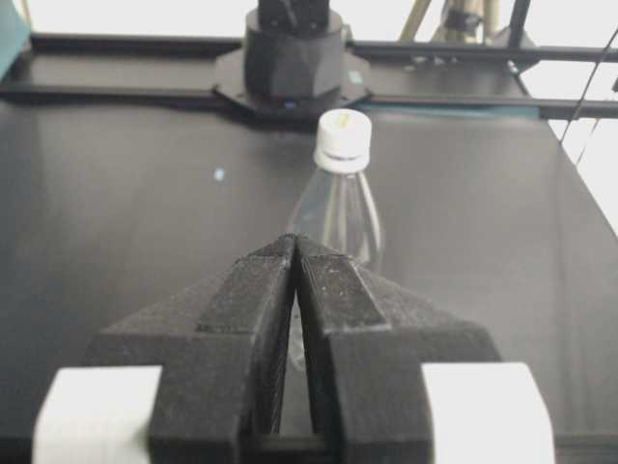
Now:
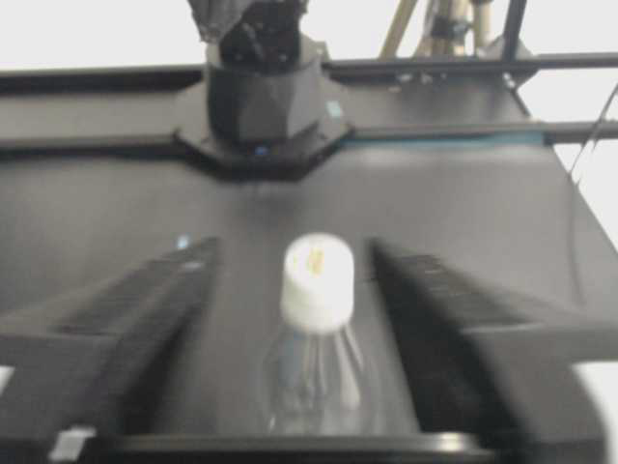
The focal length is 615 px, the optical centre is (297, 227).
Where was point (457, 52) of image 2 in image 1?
[468, 41]
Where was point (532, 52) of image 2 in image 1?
[535, 43]
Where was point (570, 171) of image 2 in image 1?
[561, 140]
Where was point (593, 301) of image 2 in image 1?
[570, 236]
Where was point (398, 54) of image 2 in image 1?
[415, 39]
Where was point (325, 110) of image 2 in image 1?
[348, 78]
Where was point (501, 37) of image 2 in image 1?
[508, 27]
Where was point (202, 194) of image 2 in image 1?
[236, 139]
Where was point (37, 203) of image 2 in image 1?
[92, 138]
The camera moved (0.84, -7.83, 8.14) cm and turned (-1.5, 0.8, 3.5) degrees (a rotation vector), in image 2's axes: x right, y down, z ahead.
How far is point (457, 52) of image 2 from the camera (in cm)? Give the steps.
In image 1: (468, 41)
Lens distortion: small
Corrected for the turn = (468, 41) rotated by (1.5, -0.8, -3.5) degrees = (448, 14)
Disparity in y = 14 - 52 = -38 px
Pixels from centre = 14 - 227 = -213 px
Depth = (focal length * move down - pixels from centre * move ahead) / disparity = (615 * (-7.83) - (-213) * 8.14) / (-38) = (-4815.45 - (-1733.82)) / (-38) = -3081.63 / (-38) = 81.1 cm
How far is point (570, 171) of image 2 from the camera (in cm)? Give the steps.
In image 1: (561, 140)
Lens distortion: small
Corrected for the turn = (561, 140) rotated by (1.5, -0.8, -3.5) degrees = (546, 108)
Disparity in y = 108 - 171 = -63 px
Pixels from centre = 108 - 227 = -119 px
Depth = (focal length * move down - pixels from centre * move ahead) / disparity = (615 * (-7.83) - (-119) * 8.14) / (-63) = (-4815.45 - (-968.66)) / (-63) = -3846.79 / (-63) = 61.1 cm
